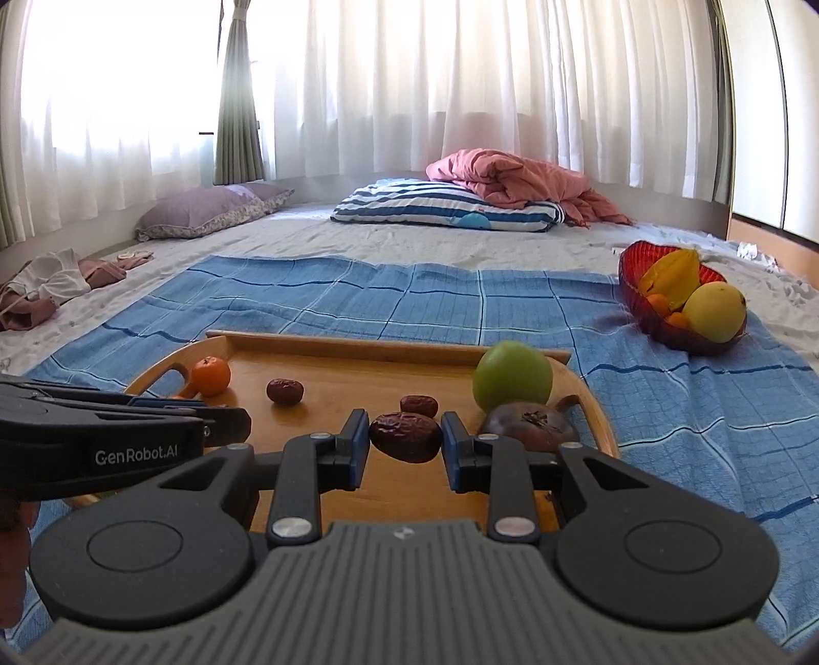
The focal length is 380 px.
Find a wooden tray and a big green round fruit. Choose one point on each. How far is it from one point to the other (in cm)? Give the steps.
Wooden tray: pixel (345, 375), depth ≈ 33.9 cm
Big green round fruit: pixel (513, 372), depth ≈ 25.6 cm
Gap across the image ≈ 12.8 cm
Depth gap = 33.9 - 25.6 = 8.3 cm
Total distance = √(gap across the image² + depth gap²) = √(12.8² + 8.3²) = 15.3 cm
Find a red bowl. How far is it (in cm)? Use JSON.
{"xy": [638, 257], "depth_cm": 48.5}
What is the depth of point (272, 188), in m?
1.562
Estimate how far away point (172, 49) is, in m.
1.071
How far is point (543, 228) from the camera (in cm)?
104.3
